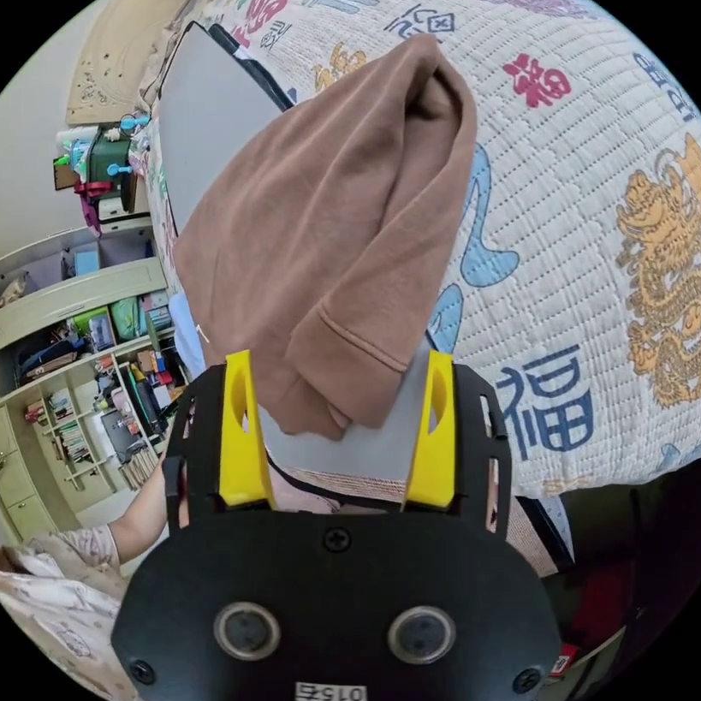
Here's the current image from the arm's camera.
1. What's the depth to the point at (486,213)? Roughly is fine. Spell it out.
Eighteen centimetres
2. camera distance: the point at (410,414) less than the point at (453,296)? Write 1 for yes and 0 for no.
0
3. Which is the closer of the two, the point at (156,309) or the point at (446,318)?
The point at (446,318)
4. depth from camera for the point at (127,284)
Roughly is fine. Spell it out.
Two hundred thirty-two centimetres
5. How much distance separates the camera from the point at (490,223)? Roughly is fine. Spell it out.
Eighteen centimetres
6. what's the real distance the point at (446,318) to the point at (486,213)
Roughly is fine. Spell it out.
Eleven centimetres
